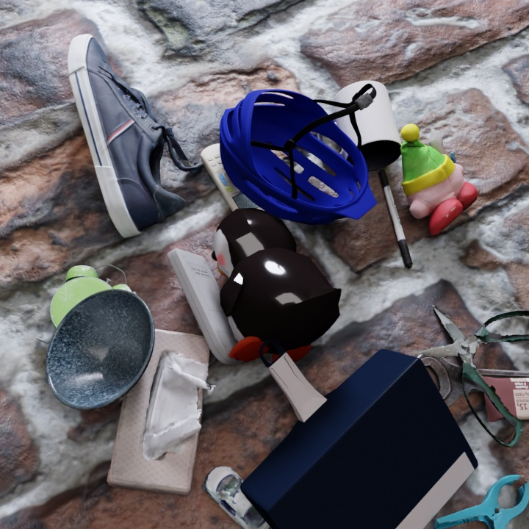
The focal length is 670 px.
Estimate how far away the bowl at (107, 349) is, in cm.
74.4
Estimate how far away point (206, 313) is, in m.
0.802
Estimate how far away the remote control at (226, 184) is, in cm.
91.2
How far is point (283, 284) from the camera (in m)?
0.733
